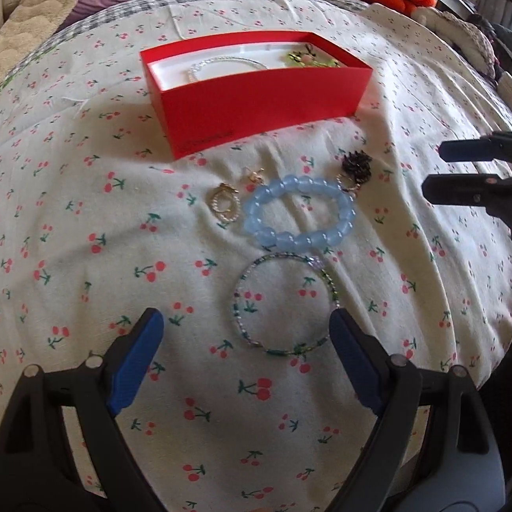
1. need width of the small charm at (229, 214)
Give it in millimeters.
Just about 21 mm.
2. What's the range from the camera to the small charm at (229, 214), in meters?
Looks like 0.151 m.
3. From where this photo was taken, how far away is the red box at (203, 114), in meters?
Close to 0.136 m.
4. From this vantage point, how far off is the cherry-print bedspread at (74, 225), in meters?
Roughly 0.131 m from the viewpoint.
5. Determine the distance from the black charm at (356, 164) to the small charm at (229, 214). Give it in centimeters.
Around 10.4 cm.
